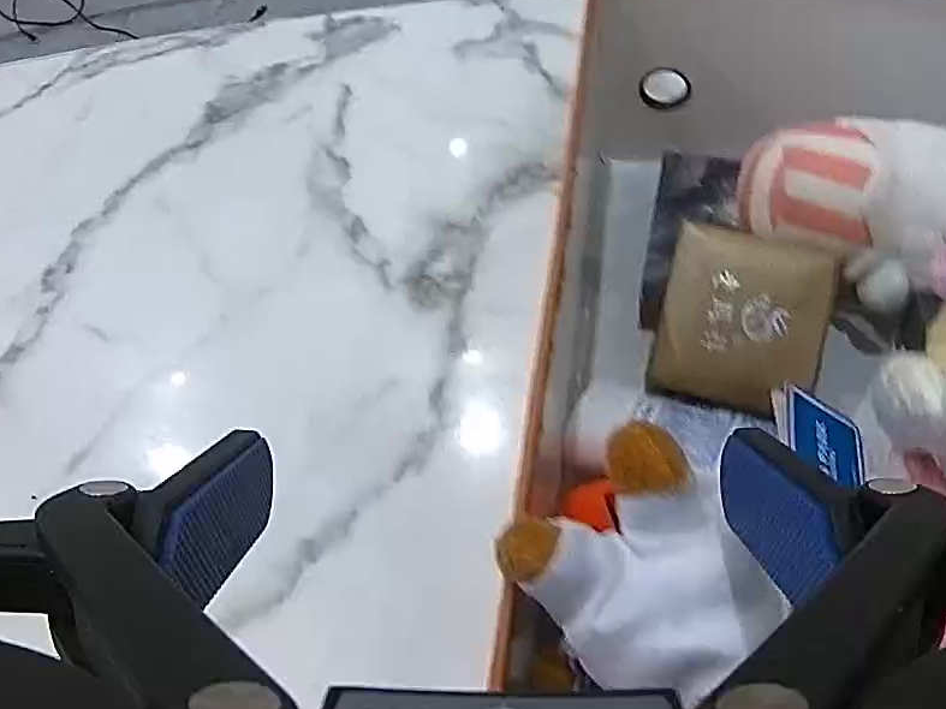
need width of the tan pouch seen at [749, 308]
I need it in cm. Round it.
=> 6cm.
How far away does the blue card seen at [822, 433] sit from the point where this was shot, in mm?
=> 261mm.
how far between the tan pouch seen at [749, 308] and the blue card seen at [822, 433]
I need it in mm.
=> 50mm.
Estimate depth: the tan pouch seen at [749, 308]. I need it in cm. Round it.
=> 29cm.
